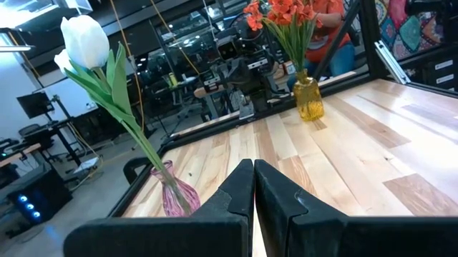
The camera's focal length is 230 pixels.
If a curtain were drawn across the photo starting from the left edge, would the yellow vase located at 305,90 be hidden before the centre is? no
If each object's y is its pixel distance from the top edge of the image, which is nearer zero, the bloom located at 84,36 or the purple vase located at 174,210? the bloom
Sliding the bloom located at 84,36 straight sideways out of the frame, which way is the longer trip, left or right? right
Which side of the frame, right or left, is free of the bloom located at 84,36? right
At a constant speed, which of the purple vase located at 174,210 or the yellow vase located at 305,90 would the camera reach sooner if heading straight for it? the purple vase
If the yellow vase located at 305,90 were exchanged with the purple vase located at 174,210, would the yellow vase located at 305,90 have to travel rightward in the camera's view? no
